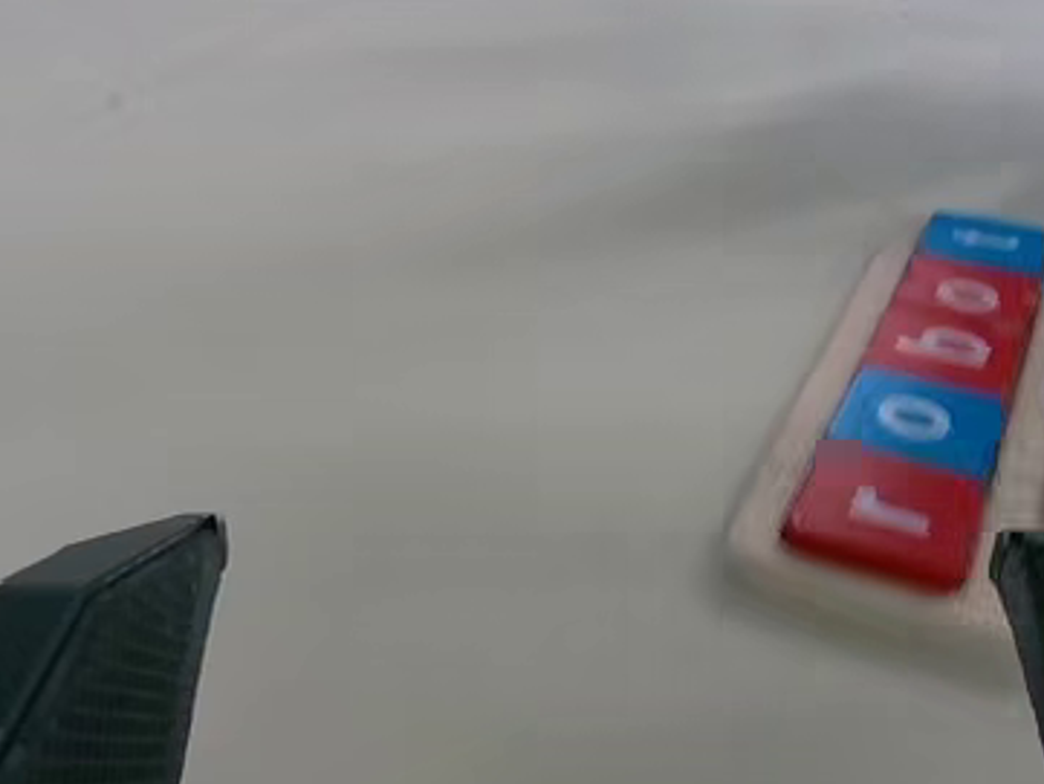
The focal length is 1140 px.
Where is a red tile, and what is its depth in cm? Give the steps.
Pixel: (874, 513)
Edges: (799, 492), (978, 539)
Apparent size = √((978 − 799)² + (539 − 492)²) = 185 px
Real size ≈ 3.1 cm
Distance = focal length × real size / apparent size = 1140 × 3.1 / 185 = 19.1 cm
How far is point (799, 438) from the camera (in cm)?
22.3
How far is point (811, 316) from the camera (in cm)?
27.4
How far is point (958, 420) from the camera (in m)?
0.222
